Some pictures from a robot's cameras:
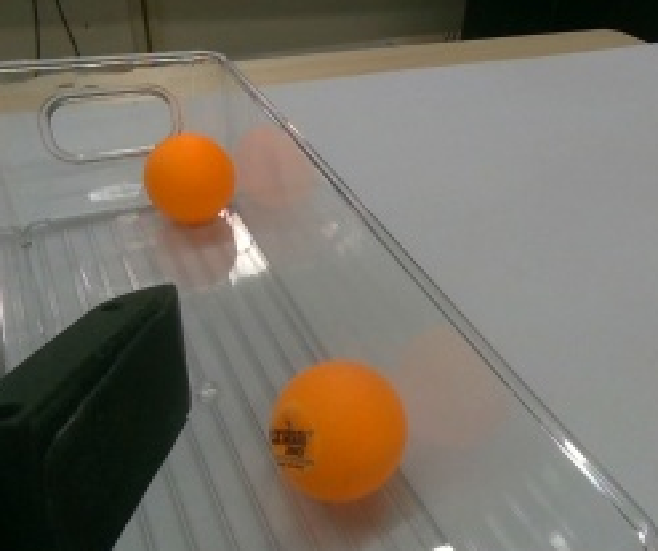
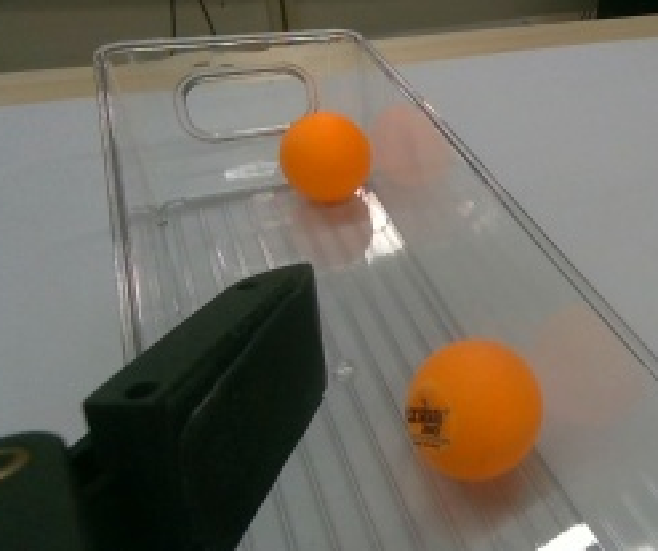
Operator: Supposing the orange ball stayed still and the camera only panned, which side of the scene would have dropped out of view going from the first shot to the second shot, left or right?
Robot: Right.
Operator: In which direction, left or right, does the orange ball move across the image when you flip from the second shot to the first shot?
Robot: Left.
